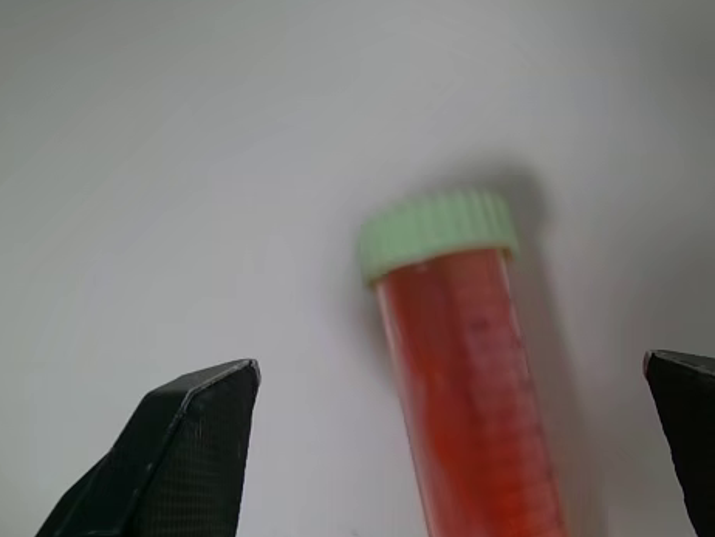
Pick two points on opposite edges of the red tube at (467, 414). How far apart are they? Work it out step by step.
Real span ≈ 2.6 cm
Edge pixels: (406, 427), (536, 401)
Span in pixels = sqrt((536 - 406)^2 + (427 - 401)^2) = 133 px
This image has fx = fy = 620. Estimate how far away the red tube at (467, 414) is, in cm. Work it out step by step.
Distance from the camera = focal length * real span / span in pixels = 620 * 2.6 / 133 = 12.1 cm
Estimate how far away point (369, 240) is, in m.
0.124
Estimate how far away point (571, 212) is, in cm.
13.6
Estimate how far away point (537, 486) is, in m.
0.117
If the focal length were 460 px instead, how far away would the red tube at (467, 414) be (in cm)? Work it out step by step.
Distance from the camera = focal length * real span / span in pixels = 460 * 2.6 / 133 = 9.0 cm
